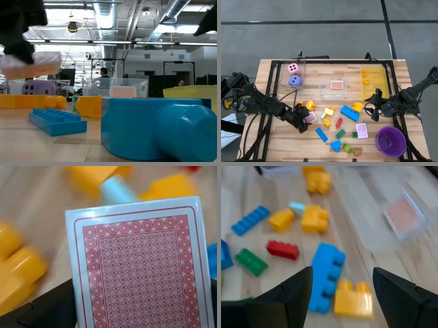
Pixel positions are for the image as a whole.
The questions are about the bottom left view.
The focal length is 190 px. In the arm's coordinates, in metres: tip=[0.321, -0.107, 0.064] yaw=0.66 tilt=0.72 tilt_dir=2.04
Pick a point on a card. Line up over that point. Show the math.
Card: at (142, 279)
Where the gripper would land: (143, 287)
Offset right in the image ≈ -0.006 m
Offset up in the image ≈ -0.001 m
Image right, in the arm's axes = (cos(yaw), sin(yaw)) = (cos(0.66), sin(0.66)) = (0.790, 0.613)
Image up, in the arm's axes = (-sin(yaw), cos(yaw)) = (-0.613, 0.790)
Move = offset right × image right + offset up × image up = -0.006 × (0.790, 0.613) + (-0.001) × (-0.613, 0.790) = (-0.004, -0.004) m
Target = tip + move = (0.321, -0.107) + (-0.004, -0.004) = (0.317, -0.111) m
Distance to move = √((-0.004)² + (-0.004)²) = 0.006 m
Already lined up (within 0.02 m)? 0.006 < 0.02, so yes
